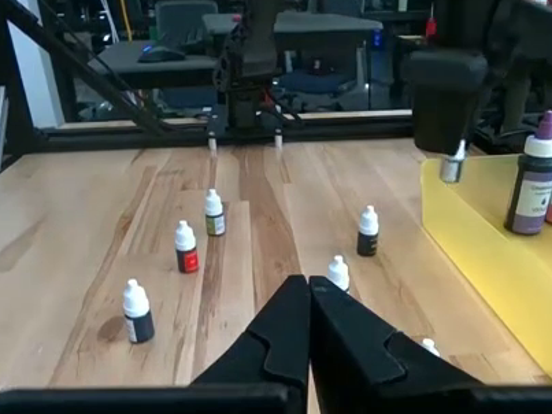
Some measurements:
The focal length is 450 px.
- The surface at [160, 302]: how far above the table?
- Approx. 0.0 centimetres
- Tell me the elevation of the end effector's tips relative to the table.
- Approx. 16.3 centimetres
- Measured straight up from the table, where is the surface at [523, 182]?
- Approx. 5.6 centimetres
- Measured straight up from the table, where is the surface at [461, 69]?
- Approx. 17.6 centimetres
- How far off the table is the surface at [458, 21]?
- Approx. 20.3 centimetres
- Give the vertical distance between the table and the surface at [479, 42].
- Approx. 18.8 centimetres
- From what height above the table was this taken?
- Approx. 23.0 centimetres
